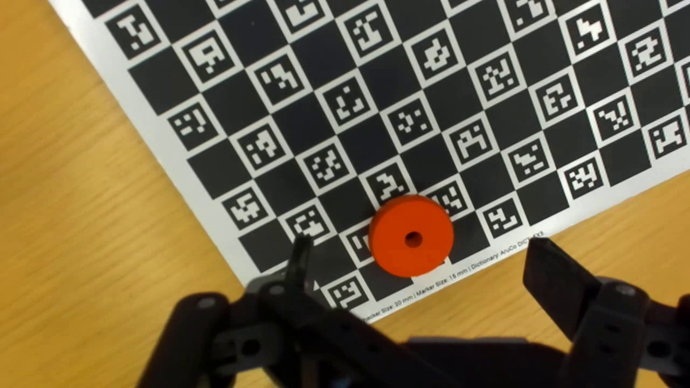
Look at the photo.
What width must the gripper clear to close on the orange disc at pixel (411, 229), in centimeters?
3.6 centimeters.
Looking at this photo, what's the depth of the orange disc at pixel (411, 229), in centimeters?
17.0 centimeters.
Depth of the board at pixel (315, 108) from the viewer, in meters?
0.162 meters.
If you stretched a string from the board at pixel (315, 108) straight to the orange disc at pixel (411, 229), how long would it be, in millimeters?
65 millimeters.
